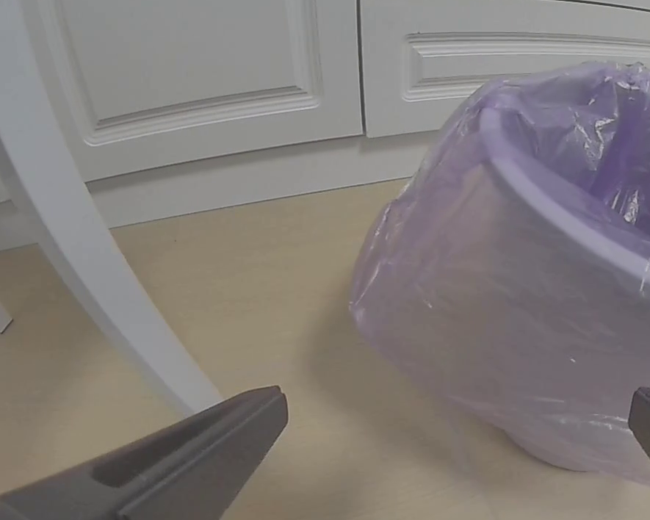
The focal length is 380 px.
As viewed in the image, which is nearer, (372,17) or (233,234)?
(372,17)

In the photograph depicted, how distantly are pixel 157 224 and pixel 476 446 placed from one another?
493 mm

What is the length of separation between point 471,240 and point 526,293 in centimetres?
2.9

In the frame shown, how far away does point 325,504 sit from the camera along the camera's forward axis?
273mm

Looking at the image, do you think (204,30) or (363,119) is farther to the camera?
(363,119)

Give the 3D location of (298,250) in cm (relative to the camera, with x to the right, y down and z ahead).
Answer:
(-3.2, -1.2, 47.6)

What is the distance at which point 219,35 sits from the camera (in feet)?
1.264

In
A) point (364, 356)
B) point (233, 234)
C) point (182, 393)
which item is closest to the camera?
point (182, 393)

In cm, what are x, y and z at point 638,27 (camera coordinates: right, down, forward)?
(44.4, -34.8, 36.6)

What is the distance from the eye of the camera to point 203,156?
48.8cm

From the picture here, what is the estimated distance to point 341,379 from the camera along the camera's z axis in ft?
1.134

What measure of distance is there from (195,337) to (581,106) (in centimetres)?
40.4

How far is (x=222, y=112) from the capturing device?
0.453 meters

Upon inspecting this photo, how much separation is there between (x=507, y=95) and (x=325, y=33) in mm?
295

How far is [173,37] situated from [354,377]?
0.394 m

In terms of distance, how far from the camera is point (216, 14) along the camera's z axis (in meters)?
0.369

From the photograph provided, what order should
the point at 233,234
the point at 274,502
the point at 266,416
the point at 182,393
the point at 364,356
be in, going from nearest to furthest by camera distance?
1. the point at 266,416
2. the point at 182,393
3. the point at 274,502
4. the point at 364,356
5. the point at 233,234

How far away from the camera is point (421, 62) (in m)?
0.418

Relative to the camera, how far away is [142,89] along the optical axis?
42.0 centimetres

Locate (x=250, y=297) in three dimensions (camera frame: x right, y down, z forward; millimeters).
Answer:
(-82, 41, 435)

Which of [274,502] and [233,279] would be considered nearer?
[274,502]

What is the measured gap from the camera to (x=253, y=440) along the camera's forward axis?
9.5 centimetres
